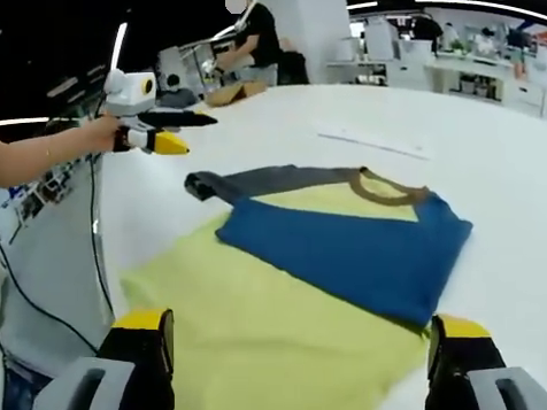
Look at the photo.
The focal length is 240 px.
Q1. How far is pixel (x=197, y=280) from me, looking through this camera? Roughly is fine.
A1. 12 inches

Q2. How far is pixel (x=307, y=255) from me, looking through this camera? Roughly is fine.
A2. 11 inches

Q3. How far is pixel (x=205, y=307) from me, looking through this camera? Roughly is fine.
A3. 10 inches

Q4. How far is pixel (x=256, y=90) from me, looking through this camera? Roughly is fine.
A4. 52 inches

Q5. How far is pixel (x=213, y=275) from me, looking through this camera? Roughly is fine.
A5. 12 inches

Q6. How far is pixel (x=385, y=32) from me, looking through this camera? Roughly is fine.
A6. 68 inches

